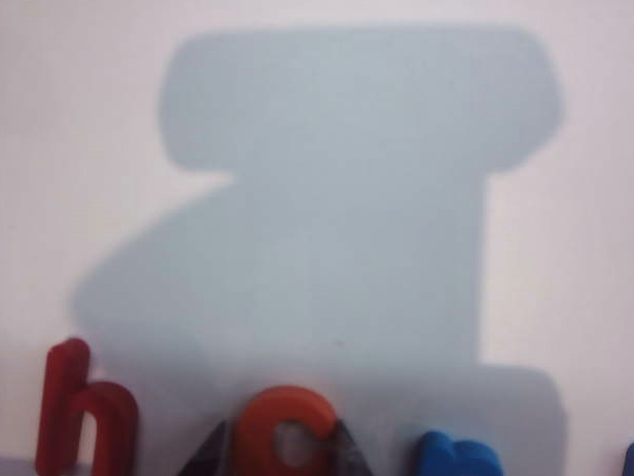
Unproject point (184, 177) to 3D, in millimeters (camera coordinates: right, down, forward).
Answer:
(-27, -12, 97)

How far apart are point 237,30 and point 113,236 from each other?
0.049 metres

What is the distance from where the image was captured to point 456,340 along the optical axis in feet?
0.306

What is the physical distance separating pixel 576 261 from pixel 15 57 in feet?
0.391

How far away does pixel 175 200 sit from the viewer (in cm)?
9.7

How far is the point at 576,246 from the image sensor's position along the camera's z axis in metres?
0.089

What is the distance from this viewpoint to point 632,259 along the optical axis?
0.288ft

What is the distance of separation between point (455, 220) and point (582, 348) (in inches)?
1.36

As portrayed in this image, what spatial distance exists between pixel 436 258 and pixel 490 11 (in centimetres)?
4.6

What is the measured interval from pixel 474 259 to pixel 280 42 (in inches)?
2.22

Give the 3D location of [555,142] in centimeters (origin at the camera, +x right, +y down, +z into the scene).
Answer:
(4.4, -1.8, 8.7)

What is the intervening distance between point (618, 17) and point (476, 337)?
0.210 feet

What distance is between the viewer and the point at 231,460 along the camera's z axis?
0.095 metres

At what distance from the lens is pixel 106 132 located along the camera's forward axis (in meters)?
0.098

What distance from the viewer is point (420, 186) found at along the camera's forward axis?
0.299 feet

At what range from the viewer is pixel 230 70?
9.4 centimetres

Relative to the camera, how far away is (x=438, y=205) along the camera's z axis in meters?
0.091

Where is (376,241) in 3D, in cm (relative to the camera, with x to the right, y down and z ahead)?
(1.2, 0.1, 9.3)
